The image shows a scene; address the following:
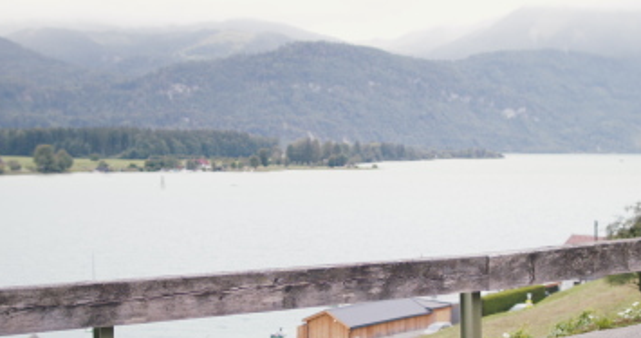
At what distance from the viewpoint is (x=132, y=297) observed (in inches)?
243

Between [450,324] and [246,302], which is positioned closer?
[246,302]

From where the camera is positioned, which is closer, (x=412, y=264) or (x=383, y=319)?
(x=412, y=264)

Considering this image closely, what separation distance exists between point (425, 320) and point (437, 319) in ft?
4.91

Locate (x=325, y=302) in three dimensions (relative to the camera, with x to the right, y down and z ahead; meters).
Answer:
(0.05, 1.09, 6.68)

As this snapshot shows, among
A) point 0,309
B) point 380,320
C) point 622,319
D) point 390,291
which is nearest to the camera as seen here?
point 0,309

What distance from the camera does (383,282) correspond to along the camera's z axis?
7011mm

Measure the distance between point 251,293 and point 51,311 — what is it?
4.79 feet

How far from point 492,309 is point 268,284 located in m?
49.0

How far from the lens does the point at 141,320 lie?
239 inches

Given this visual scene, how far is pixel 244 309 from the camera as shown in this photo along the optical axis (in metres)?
6.44

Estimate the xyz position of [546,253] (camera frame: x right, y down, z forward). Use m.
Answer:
(2.15, 0.81, 7.72)

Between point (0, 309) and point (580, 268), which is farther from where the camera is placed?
point (580, 268)

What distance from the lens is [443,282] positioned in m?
7.22

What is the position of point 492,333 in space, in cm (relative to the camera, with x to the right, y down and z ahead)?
(713, 684, 3368)

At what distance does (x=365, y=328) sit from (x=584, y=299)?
41.5 feet

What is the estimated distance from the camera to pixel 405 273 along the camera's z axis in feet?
23.3

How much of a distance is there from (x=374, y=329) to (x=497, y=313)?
7826mm

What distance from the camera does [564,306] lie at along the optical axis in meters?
43.8

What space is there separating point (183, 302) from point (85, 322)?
2.33 ft

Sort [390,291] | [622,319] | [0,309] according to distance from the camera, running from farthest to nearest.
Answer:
[622,319], [390,291], [0,309]

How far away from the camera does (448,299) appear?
61.5 m

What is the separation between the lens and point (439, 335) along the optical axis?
41.7 meters
